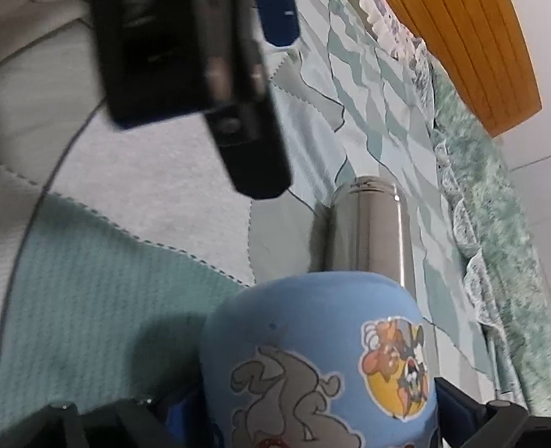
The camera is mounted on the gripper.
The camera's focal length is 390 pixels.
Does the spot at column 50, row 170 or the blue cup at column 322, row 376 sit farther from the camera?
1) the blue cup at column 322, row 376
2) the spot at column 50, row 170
2) the spot at column 50, row 170
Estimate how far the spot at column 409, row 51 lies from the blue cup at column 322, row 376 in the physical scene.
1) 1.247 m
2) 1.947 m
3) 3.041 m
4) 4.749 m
1) 1.247 m
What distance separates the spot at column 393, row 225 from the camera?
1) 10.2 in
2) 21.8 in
1) 10.2 in
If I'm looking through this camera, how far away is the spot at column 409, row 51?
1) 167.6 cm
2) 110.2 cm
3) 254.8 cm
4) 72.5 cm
2) 110.2 cm
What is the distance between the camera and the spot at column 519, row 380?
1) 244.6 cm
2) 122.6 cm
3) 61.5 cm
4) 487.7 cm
3) 61.5 cm
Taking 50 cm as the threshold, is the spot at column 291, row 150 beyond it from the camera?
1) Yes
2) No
2) No
